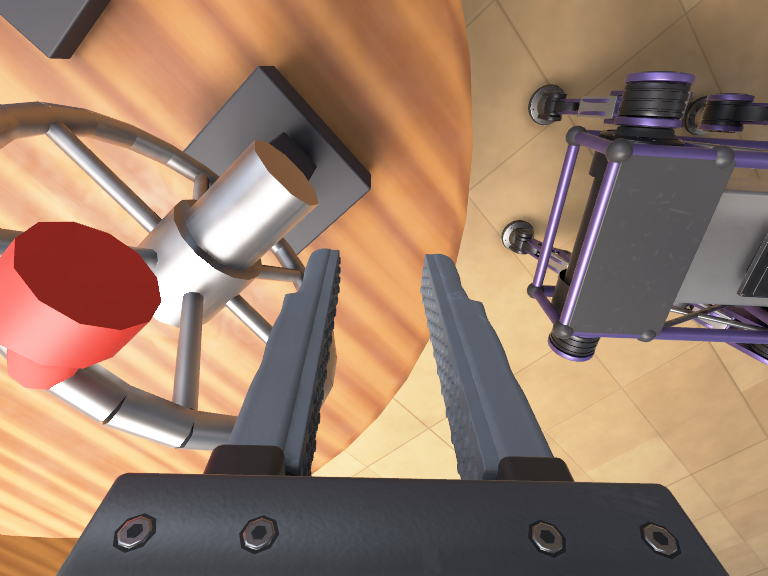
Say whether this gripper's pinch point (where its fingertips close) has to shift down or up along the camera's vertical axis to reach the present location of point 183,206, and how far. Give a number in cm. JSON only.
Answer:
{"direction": "up", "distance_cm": 2.7}

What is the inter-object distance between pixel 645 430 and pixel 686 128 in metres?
1.13

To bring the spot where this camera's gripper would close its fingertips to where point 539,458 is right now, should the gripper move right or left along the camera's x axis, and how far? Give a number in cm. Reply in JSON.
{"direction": "right", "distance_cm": 3.0}

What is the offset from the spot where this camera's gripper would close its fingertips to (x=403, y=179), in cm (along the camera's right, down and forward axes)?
(1.9, -9.5, 22.6)

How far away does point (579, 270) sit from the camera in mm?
675

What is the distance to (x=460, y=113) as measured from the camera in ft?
1.21

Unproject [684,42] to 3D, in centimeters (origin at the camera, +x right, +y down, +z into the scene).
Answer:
(72.3, -59.0, 100.6)

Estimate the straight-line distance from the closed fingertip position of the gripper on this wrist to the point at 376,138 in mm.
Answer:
244

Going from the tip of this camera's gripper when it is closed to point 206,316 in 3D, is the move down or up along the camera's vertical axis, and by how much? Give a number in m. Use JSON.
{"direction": "down", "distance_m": 0.019}

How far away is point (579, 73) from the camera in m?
1.03

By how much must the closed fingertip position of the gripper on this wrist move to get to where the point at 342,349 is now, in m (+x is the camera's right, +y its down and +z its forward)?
(-0.047, 0.078, 0.317)

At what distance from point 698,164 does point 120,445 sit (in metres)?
0.88

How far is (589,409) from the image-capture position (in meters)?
1.56

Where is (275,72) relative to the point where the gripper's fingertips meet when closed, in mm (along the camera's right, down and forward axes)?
(-84, -162, 160)

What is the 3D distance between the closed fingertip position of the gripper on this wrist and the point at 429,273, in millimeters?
25

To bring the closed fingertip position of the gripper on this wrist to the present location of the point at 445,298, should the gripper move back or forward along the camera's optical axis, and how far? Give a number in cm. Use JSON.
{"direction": "back", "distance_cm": 3.5}

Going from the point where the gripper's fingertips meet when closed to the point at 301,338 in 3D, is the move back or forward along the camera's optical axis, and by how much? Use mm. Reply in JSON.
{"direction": "back", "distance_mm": 61}

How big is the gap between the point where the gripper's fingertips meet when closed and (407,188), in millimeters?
247

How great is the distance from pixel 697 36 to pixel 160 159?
1.28 m

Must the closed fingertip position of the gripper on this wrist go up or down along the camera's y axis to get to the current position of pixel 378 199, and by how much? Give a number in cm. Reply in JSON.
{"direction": "up", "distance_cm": 7.8}
